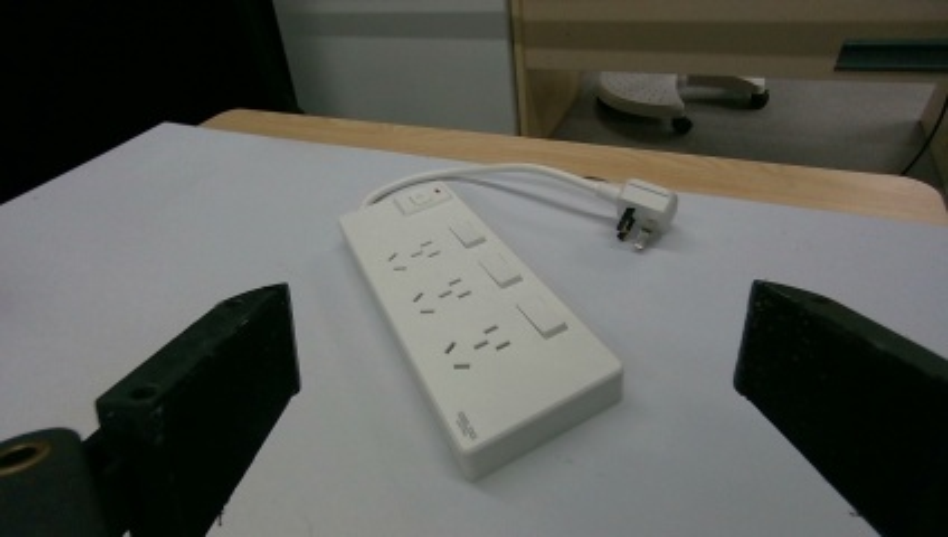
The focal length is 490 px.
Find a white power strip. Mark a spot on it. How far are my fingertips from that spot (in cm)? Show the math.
Where the fingertips would meet: pixel (511, 296), depth ~ 11.2 cm
White power strip: pixel (517, 374), depth ~ 22.9 cm
Ahead = object depth - fingertip depth = 22.9 - 11.2 = 11.7 cm
Right of the fingertips ~ 1.2 cm
Down from the fingertips ~ 4.4 cm
Straight-line distance = sqrt(ahead**2 + right**2 + down**2) = sqrt(11.7**2 + 1.2**2 + 4.4**2) = 12.6 cm
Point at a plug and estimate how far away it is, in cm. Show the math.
Location: (647, 202)
Opposite edges: (631, 179), (654, 235)
Apparent span = sqrt((654 - 631)**2 + (235 - 179)**2) = 61 px
Real span ~ 4.1 cm
Depth = focal length * real span / apparent span = 490 * 4.1 / 61 = 32.9 cm
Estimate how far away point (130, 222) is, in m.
0.438
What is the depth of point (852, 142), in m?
1.550
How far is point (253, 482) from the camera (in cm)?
23.0
